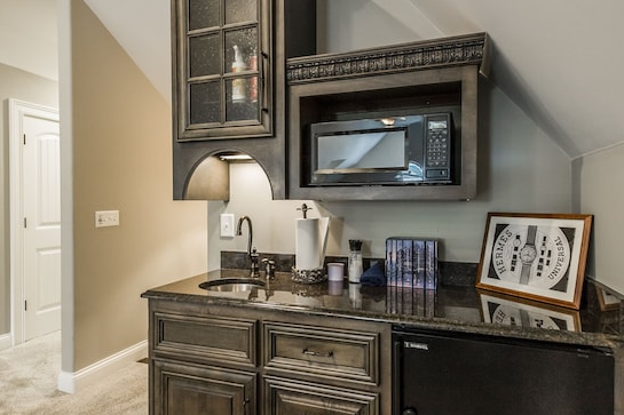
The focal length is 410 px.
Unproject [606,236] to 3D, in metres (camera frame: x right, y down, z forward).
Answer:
(0.99, 0.10, 1.42)

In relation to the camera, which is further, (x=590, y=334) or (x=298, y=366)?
(x=298, y=366)

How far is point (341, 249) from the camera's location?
2173mm

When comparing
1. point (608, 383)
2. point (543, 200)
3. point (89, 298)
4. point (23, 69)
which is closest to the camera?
point (608, 383)

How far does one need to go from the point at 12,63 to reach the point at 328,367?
3729mm

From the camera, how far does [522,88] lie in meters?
1.68

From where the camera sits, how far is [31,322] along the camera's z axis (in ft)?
12.1

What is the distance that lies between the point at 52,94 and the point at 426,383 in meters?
4.21

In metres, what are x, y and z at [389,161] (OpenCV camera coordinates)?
(0.32, -0.19, 1.74)

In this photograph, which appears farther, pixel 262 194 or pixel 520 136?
pixel 262 194

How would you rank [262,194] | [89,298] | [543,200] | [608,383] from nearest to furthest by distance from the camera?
[608,383] → [543,200] → [262,194] → [89,298]

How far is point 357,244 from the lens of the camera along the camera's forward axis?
1.97m

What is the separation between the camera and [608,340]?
1.23 meters

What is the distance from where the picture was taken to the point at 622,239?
4.20 ft

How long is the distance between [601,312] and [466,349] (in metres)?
0.48

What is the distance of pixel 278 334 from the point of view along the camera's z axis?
5.28 ft

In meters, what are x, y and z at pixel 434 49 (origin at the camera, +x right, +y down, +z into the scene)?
(0.48, -0.62, 1.64)

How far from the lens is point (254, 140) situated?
74.7 inches

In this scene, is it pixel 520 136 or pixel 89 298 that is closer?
pixel 520 136

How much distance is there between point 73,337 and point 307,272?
5.84 feet

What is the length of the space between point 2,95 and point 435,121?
3638 millimetres

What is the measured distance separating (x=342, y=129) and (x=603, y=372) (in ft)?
4.06

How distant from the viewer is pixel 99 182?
112 inches
